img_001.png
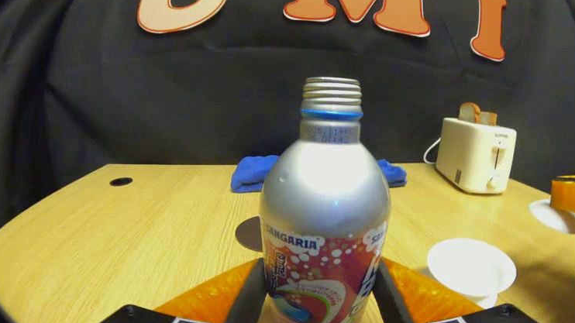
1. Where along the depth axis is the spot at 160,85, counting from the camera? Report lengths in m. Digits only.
0.497
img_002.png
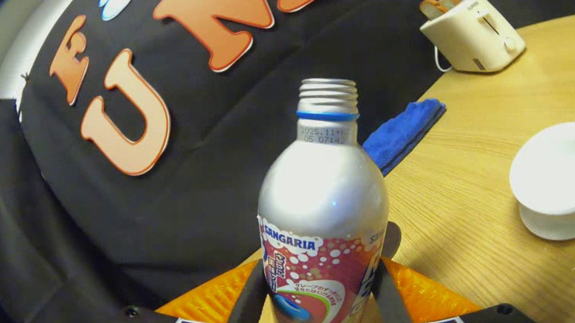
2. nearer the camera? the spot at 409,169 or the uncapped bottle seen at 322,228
uncapped bottle seen at 322,228
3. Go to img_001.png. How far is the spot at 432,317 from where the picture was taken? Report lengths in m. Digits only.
0.068
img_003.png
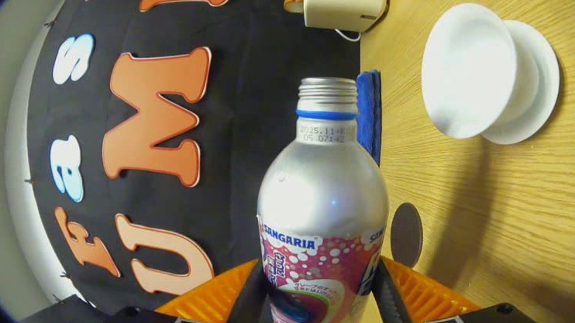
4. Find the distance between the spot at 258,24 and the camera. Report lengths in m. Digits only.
0.537
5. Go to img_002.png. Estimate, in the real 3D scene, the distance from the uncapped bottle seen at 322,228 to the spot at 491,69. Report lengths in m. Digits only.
0.501
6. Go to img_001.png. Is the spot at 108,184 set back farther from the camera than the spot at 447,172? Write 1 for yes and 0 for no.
0
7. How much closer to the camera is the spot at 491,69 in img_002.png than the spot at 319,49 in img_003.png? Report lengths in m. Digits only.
0.232
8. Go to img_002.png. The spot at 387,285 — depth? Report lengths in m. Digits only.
0.103
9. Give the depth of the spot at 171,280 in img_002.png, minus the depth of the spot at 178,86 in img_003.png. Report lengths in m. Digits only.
0.121
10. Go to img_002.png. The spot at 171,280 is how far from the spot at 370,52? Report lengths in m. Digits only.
0.917
